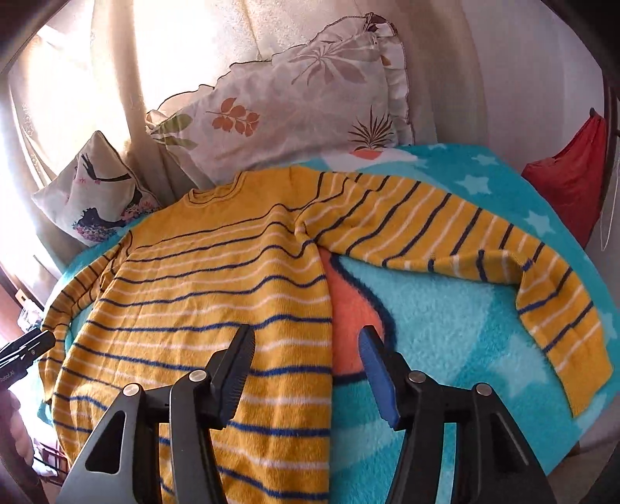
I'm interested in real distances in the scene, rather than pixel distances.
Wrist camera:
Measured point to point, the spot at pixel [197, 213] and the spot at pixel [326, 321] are 314 mm apart.
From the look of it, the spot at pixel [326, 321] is 179 mm from the camera.
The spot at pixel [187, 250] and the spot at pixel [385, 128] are 391 mm apart.
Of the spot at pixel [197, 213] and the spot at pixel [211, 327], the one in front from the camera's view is the spot at pixel [211, 327].
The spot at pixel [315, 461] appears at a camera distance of 106 mm.
